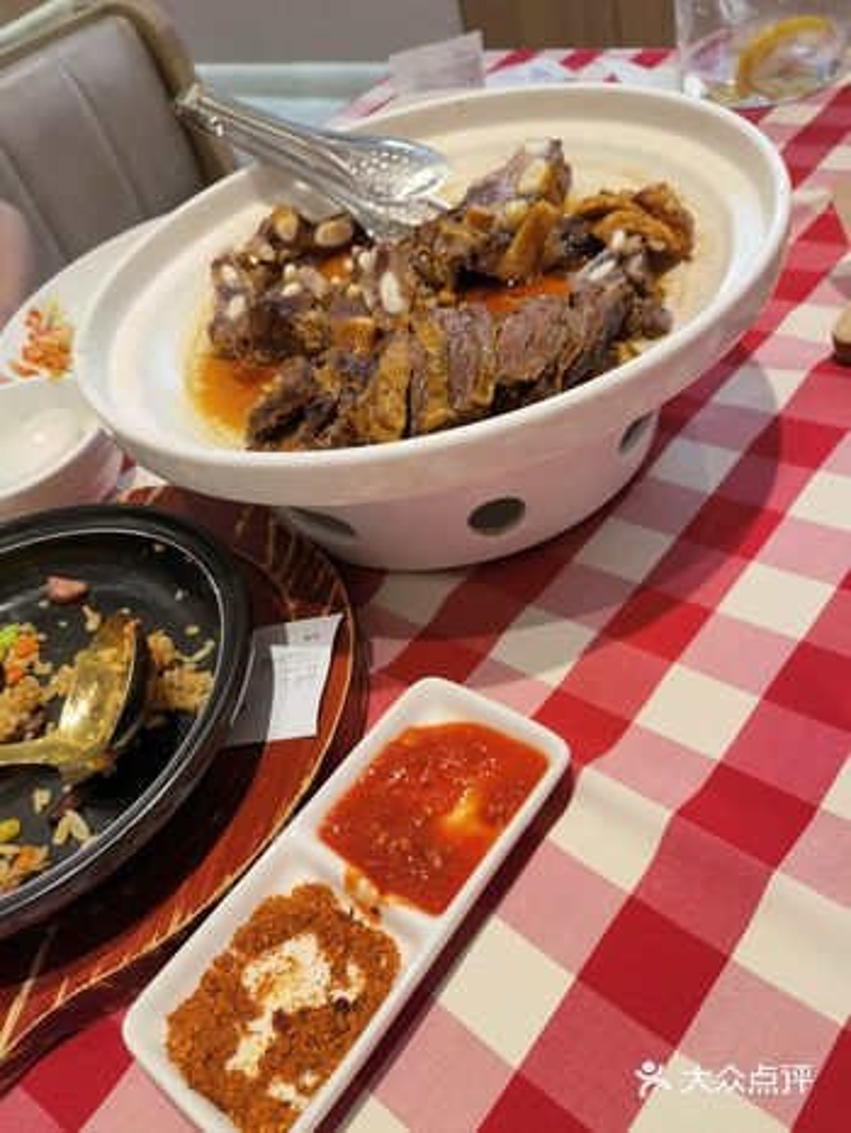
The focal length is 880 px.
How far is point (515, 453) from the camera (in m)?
0.382
